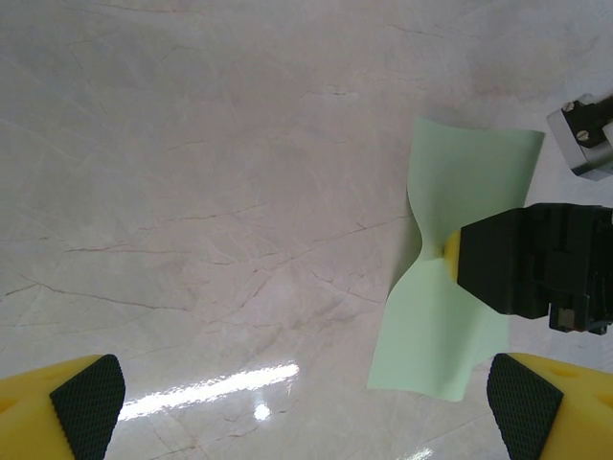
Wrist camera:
end effector approach distance the paper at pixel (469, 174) - 8.1 inches
the paper lateral position vs fingertips - 5.0 inches right
